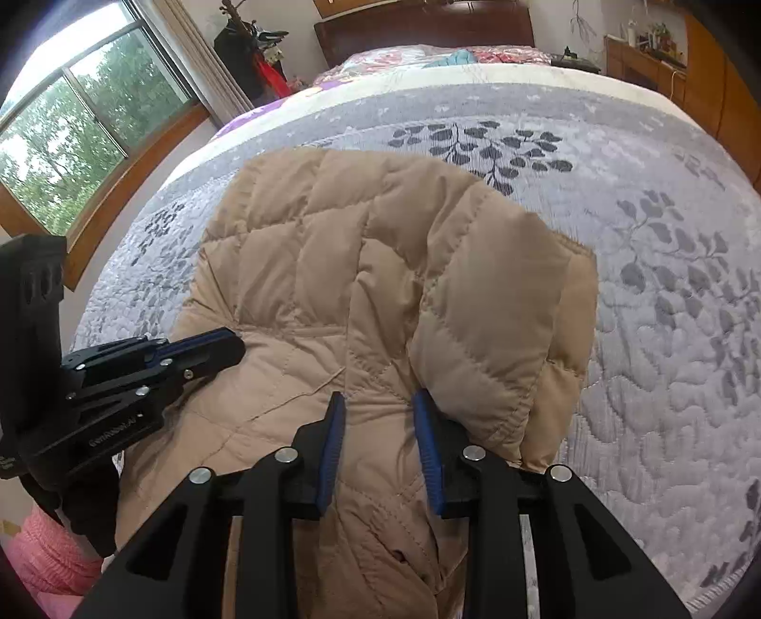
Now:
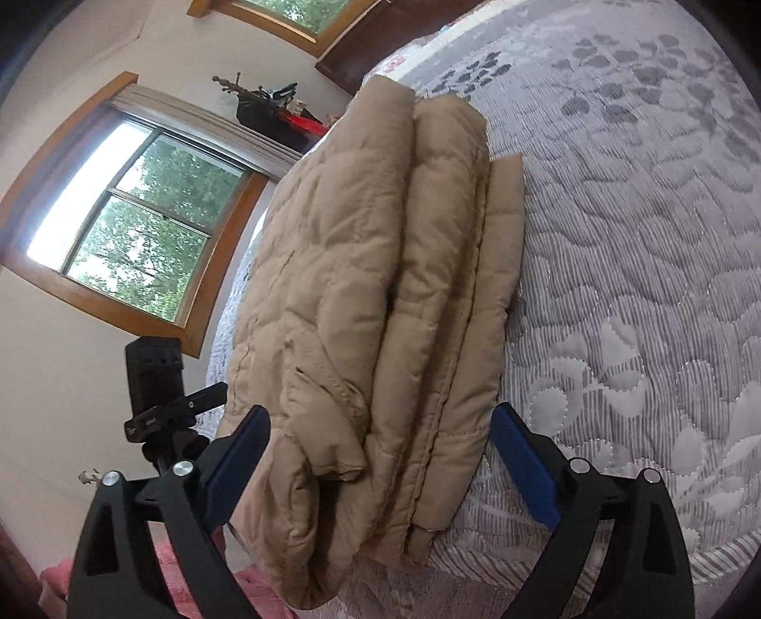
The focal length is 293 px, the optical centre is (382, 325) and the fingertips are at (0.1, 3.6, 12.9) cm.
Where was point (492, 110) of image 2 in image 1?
[545, 213]
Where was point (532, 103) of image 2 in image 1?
[593, 238]
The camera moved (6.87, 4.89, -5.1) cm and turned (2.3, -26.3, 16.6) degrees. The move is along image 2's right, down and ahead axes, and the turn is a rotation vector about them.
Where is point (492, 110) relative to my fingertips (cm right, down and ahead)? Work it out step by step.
Same point in image 1: (545, 213)
Lens distortion: noticeable, but triangulation still works here
With the camera's turn undone = (545, 213) rotated by (-2.3, 26.3, -16.6) degrees = (726, 93)
Disparity in x = 726 - 492 = 234 px
Pixels from centre = 726 - 382 = 344 px
Depth = (focal length * move right - pixels from centre * move ahead) / disparity = (293 * 6.87 - 344 * (-5.1)) / 234 = (2012.91 - (-1754.4)) / 234 = 3767.31 / 234 = 16.1 cm
Right of the camera ~ 8.1 cm
Down from the camera ~ -15.8 cm
Offset = (right, down, depth) - fingertips = (8.1, -15.8, 16.1) - (0.1, 3.6, 12.9) = (8.0, -19.4, 3.2) cm
Would closing now pinch that exact spot? no
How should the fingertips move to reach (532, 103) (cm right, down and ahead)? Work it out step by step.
Same point in image 1: (593, 238)
Lens distortion: noticeable, but triangulation still works here
With the camera's turn undone = (593, 238) rotated by (-2.3, 26.3, -16.6) degrees = (848, 80)
Disparity in x = 848 - 532 = 316 px
Pixels from centre = 848 - 382 = 466 px
Depth = (focal length * move right - pixels from centre * move ahead) / disparity = (293 * 6.87 - 466 * (-5.1)) / 316 = (2012.91 - (-2376.6)) / 316 = 4389.51 / 316 = 13.9 cm
Right of the camera ~ 10.4 cm
Down from the camera ~ -15.4 cm
Offset = (right, down, depth) - fingertips = (10.4, -15.4, 13.9) - (0.1, 3.6, 12.9) = (10.3, -19.0, 1.0) cm
Would closing now pinch that exact spot? no
